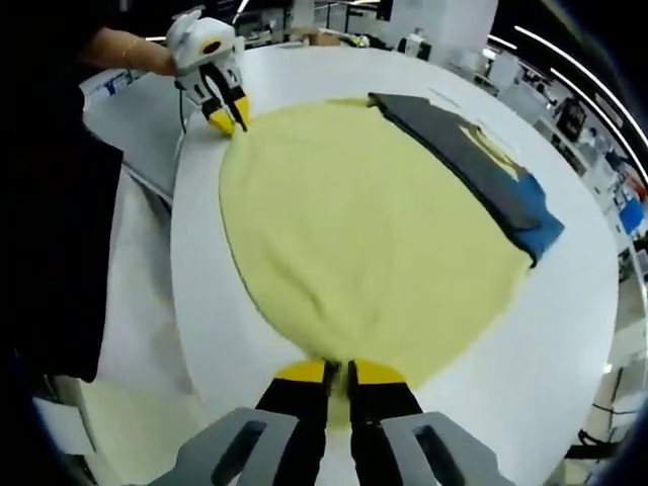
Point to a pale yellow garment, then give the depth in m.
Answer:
(354,233), 0.158 m

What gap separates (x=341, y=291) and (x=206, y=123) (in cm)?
35.0

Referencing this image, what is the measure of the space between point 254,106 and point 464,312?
0.395 meters

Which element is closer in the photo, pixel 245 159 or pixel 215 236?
pixel 215 236

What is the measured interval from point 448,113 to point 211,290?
0.454m

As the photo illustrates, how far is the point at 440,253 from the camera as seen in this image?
0.504ft

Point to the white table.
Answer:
[567, 334]

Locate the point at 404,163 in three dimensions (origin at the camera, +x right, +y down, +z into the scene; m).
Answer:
(0.073, -0.103, 0.202)

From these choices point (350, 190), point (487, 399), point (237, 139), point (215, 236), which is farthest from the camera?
point (237, 139)

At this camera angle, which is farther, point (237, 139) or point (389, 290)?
point (237, 139)

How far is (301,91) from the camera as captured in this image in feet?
0.993

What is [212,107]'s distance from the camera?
0.185 meters

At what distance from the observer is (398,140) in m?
0.226

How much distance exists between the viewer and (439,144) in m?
0.226

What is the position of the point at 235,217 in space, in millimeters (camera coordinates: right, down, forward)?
(-82, -36, 161)

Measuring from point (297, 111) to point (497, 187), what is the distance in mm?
289

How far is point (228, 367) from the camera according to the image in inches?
4.32

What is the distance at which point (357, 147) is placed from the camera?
8.30 inches

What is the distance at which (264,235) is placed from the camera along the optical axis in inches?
6.05
